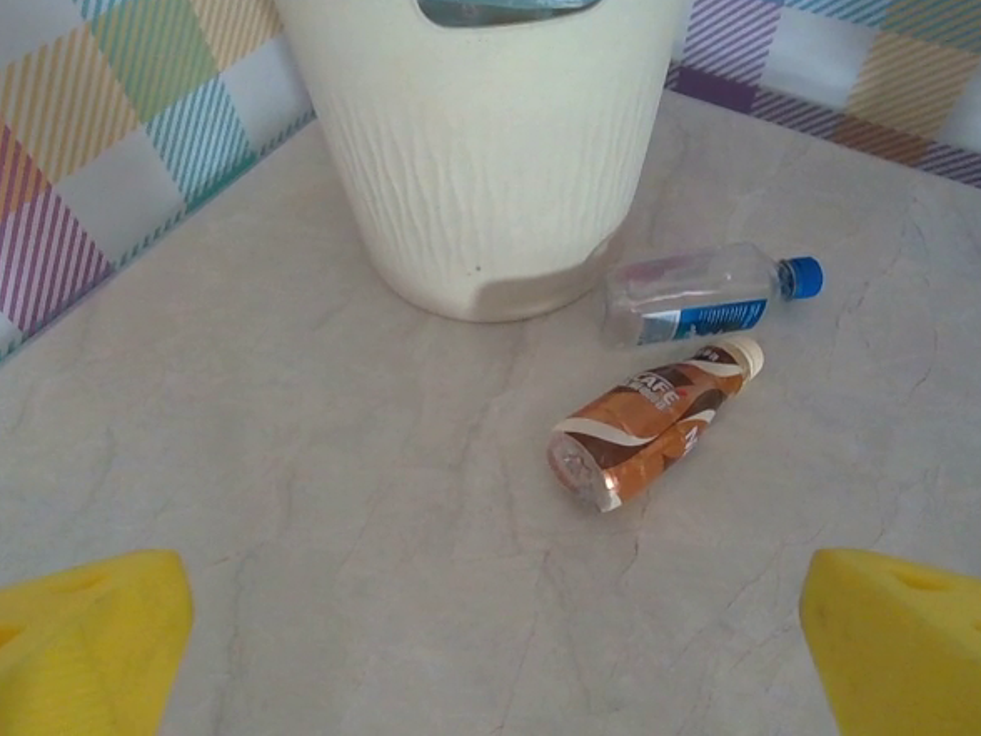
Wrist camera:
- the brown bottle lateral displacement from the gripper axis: 4 inches to the right
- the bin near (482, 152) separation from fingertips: 12 inches
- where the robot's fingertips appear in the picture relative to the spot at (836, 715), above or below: above
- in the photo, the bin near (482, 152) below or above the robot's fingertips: above
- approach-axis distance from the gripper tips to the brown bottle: 10 inches
